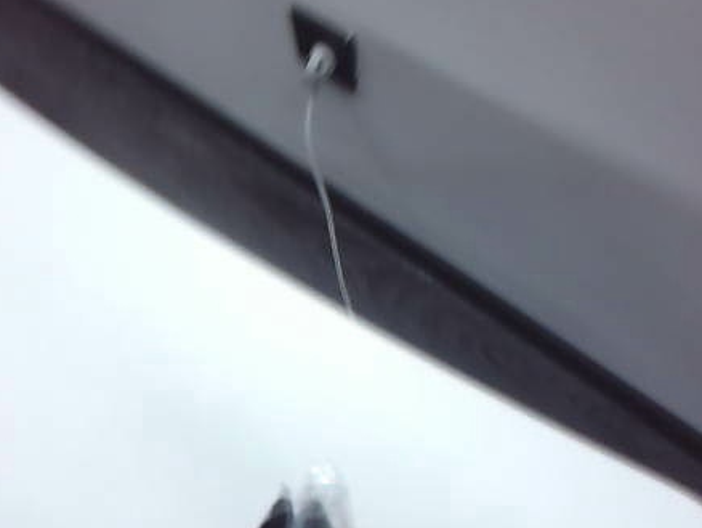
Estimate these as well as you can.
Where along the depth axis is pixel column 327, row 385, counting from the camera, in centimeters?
About 31.0cm.

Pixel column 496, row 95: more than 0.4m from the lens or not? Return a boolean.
True

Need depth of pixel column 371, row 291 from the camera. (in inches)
About 44.3in.

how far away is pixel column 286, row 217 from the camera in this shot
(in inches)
About 46.3in.

